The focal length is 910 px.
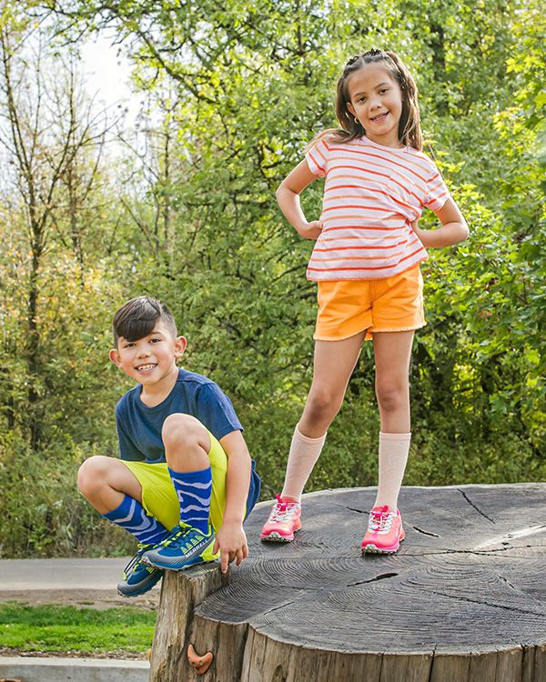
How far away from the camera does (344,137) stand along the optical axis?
2.89 metres

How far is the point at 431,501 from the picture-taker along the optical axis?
344 cm

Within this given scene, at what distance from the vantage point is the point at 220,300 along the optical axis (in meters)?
6.78

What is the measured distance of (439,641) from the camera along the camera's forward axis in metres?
1.97

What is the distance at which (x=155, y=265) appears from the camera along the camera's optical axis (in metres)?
7.25

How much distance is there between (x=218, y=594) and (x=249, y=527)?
657 mm

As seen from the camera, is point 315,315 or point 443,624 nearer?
point 443,624

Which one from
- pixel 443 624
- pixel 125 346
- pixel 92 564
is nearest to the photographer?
pixel 443 624

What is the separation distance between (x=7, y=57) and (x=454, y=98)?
4249mm

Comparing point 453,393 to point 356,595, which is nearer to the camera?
point 356,595

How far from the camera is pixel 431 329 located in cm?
761

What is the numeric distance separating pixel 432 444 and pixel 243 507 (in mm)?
5338

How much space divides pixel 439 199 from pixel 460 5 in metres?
6.39

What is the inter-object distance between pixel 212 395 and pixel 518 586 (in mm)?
949

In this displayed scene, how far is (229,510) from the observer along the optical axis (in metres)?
2.43

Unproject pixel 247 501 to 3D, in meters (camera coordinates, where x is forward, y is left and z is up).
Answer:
(2.61, 0.07, -0.46)

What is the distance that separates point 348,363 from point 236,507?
63cm

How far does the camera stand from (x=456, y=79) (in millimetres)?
9094

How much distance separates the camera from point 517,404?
732 cm

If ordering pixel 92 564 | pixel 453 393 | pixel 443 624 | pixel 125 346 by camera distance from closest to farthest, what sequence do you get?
1. pixel 443 624
2. pixel 125 346
3. pixel 92 564
4. pixel 453 393

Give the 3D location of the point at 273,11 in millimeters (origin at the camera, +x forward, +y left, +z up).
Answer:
(7066, -4, 2558)

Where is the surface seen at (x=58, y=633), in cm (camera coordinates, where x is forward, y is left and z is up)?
(471, 111, -151)

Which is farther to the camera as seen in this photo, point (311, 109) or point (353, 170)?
point (311, 109)
